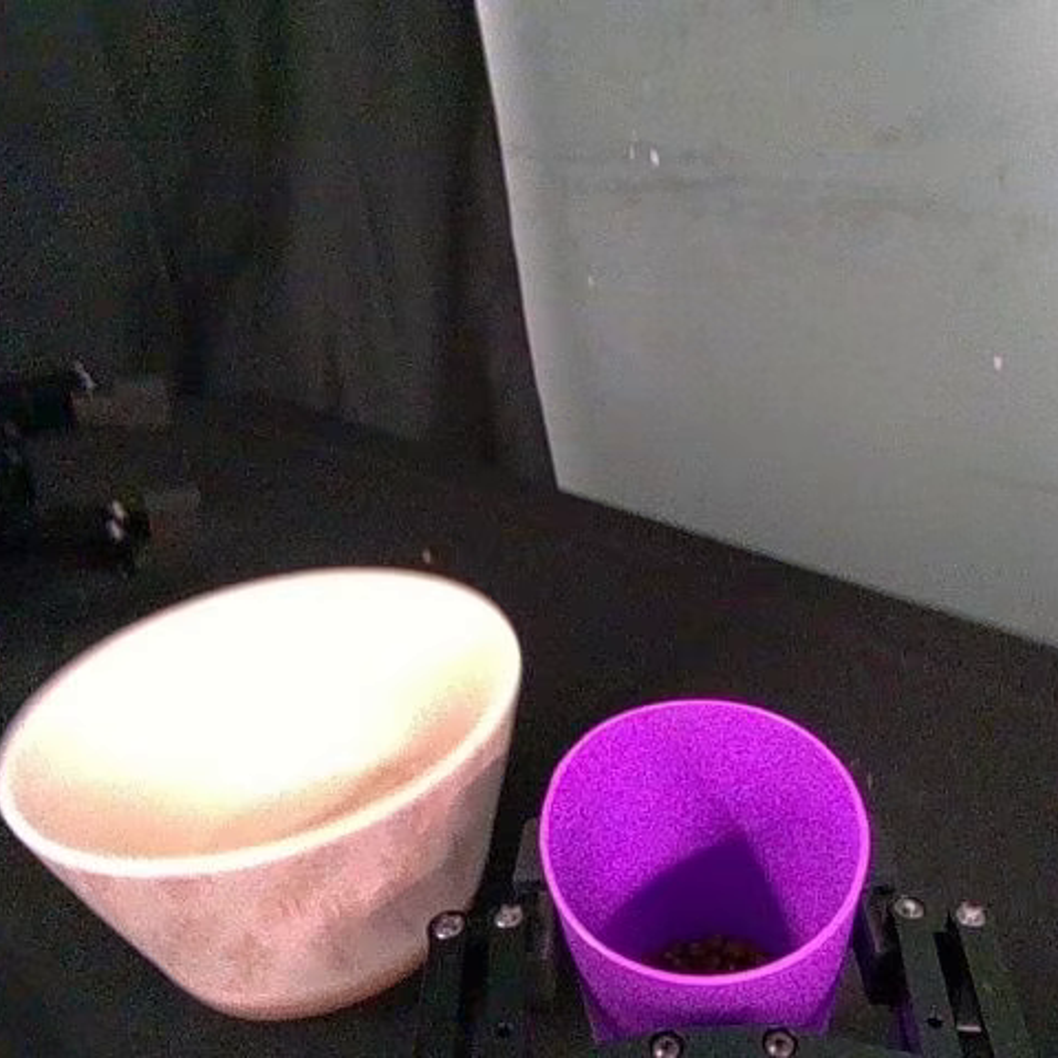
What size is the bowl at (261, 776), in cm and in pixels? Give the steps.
Real size ≈ 13.1 cm
Edge pixels: (128, 942), (442, 578)
Size in the image = √((442 − 128)² + (942 − 578)²) = 481 px
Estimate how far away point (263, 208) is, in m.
0.793
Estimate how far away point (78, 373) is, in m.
0.354
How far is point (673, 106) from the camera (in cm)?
75.0
